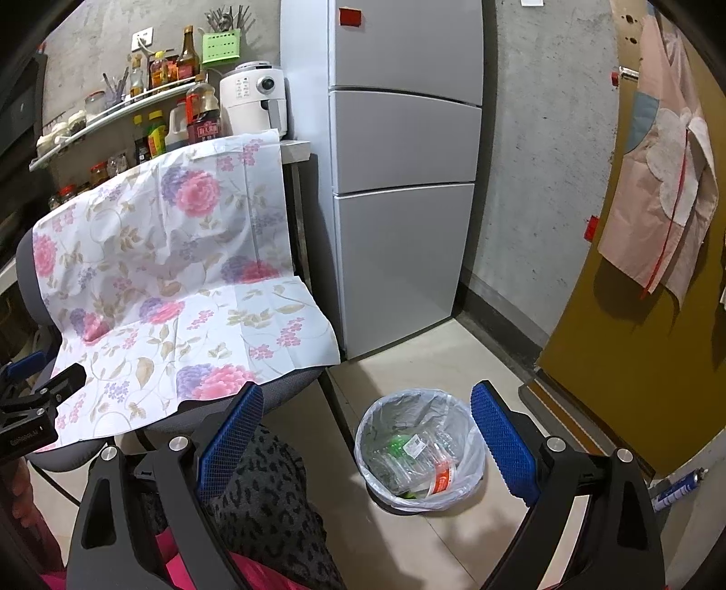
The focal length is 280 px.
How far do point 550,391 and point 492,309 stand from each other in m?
0.42

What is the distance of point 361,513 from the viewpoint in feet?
2.01

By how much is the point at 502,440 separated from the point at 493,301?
3.631 ft

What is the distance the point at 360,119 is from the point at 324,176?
184 millimetres

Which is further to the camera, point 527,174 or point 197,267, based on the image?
point 527,174

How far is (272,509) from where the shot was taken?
0.934ft

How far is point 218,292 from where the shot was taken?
0.62 m

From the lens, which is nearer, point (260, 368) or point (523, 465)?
point (523, 465)

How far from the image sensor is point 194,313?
55.1 centimetres

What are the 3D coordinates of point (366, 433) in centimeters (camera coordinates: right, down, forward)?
(0.2, 26.5, 55.7)

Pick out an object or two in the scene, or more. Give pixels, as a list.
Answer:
- shelf [114,114]

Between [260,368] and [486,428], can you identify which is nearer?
[486,428]

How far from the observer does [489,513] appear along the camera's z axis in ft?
1.91

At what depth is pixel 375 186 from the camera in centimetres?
68.0

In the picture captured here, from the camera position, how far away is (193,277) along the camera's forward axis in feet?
1.99

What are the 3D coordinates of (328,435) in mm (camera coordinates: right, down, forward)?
(-117, 395, 807)

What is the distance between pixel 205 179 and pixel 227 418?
0.64 m

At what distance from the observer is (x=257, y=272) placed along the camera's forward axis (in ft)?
2.21
